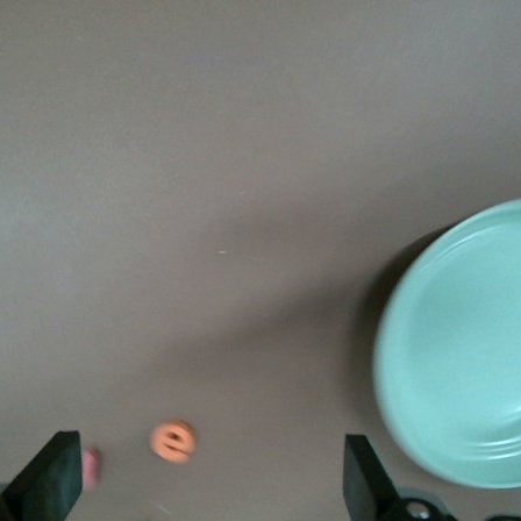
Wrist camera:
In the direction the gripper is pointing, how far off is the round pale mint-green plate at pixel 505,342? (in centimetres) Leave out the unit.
15.0
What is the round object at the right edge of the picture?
Plate
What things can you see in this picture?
A plate, a small orange disc, a pink object and dark gripper fingers
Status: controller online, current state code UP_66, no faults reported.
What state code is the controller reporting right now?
The controller is reporting state code UP_66.
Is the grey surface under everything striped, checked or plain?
Plain
